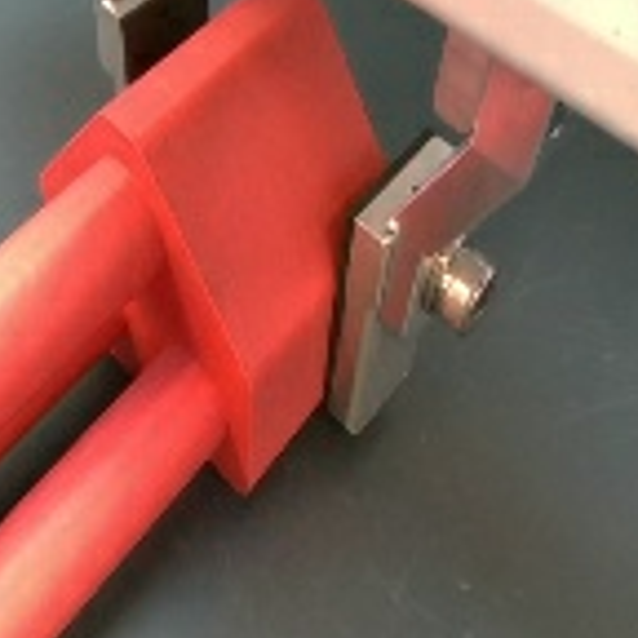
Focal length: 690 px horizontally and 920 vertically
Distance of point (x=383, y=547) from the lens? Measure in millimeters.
Approximately 131 mm.
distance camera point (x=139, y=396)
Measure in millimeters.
Looks like 115 mm.
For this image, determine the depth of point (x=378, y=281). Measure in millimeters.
It's about 114 mm away.
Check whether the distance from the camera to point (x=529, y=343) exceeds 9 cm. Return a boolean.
true
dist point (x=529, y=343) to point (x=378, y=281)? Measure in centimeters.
I'd say 6.4 cm.
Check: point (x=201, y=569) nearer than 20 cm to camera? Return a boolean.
true
